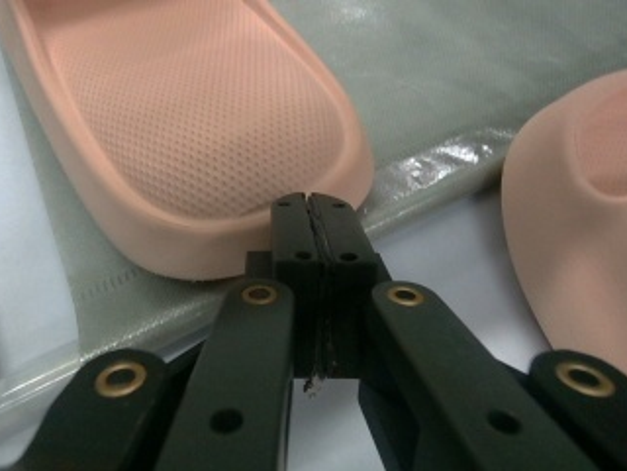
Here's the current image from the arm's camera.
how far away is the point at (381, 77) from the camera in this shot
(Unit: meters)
0.176 m.
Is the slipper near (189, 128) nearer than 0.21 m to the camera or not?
Yep.
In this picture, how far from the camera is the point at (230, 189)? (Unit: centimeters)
10.7 cm.
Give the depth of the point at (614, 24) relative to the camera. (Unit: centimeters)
20.2 cm.
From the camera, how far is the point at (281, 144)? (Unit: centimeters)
11.5 cm.
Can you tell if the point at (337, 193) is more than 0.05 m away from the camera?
Yep.
